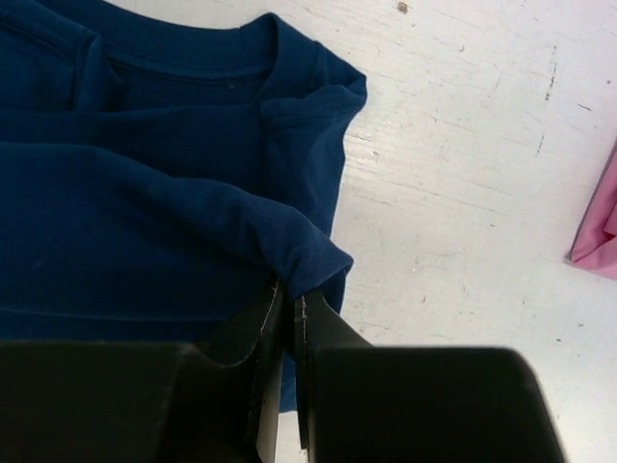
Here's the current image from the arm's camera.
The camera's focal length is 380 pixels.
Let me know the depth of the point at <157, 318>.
15.1 centimetres
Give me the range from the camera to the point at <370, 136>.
22.5 centimetres
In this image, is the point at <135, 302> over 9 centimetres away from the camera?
yep
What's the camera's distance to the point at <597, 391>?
31.7 centimetres
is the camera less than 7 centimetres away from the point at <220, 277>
nope
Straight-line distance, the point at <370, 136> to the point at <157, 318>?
15.3 centimetres
